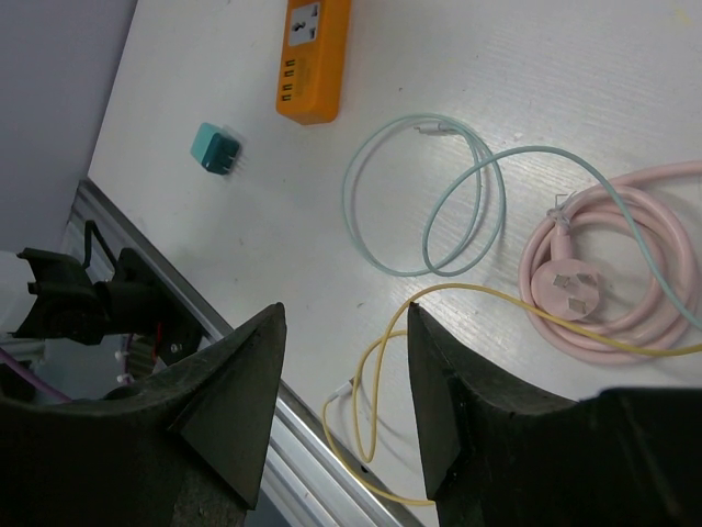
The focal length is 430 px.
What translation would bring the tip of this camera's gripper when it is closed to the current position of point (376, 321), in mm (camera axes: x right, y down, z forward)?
(19, 30, 203)

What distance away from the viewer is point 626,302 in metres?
0.252

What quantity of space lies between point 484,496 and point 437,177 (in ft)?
0.939

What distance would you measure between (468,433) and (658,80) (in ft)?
0.913

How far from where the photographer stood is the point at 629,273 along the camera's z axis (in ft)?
0.826

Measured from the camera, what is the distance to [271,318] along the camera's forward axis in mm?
129

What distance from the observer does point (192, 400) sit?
7.3cm

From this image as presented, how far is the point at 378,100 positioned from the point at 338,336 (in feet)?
0.669

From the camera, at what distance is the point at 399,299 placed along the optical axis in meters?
0.342

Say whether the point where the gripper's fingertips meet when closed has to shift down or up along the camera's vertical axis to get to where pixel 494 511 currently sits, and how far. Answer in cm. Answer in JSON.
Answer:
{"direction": "down", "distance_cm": 1.6}

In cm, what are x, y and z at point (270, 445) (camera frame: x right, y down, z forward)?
(-8.6, 17.7, 41.4)

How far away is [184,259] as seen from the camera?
20.22 inches

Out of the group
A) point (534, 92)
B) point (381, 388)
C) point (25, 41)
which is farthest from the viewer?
point (25, 41)

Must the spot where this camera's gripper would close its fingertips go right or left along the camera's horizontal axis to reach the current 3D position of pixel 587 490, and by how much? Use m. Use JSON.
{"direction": "right", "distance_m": 0.024}

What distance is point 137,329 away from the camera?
49.9cm

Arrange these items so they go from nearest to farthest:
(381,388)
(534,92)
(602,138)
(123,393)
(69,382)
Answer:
(123,393) → (602,138) → (534,92) → (381,388) → (69,382)

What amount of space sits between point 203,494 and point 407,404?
274 millimetres

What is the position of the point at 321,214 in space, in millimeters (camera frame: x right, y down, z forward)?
(-34, -42, 392)

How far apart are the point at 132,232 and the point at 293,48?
0.356 metres

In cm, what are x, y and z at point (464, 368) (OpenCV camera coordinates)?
(2.2, 2.2, 8.9)

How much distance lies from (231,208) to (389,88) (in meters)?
0.215

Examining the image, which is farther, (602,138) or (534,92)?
(534,92)

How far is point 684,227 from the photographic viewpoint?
238mm

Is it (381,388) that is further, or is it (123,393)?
(381,388)

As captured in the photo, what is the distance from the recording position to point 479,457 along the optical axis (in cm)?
5.5

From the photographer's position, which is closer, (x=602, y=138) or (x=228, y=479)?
(x=228, y=479)

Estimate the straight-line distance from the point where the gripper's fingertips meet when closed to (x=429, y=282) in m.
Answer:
0.187
